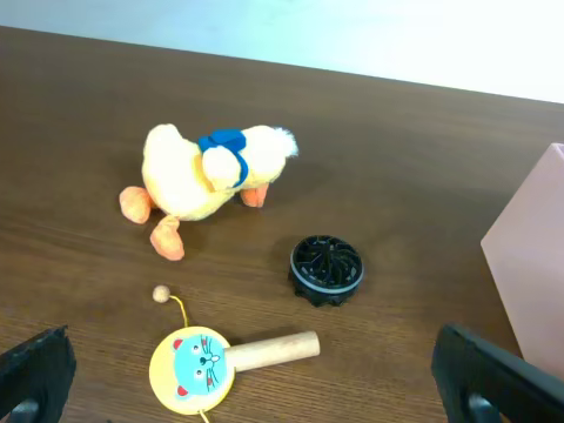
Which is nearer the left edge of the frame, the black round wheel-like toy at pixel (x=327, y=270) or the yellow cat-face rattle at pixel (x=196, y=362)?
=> the yellow cat-face rattle
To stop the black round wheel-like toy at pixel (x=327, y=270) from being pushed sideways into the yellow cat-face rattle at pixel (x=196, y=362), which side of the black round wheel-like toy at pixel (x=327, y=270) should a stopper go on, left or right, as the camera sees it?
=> left
